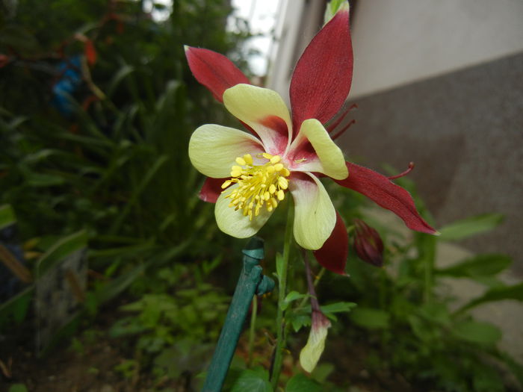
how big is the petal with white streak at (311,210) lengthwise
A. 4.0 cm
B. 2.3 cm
B
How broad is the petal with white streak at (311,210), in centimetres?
1.2 cm
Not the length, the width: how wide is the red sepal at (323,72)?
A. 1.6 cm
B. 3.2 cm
A
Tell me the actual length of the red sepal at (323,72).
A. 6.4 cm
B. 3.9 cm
B
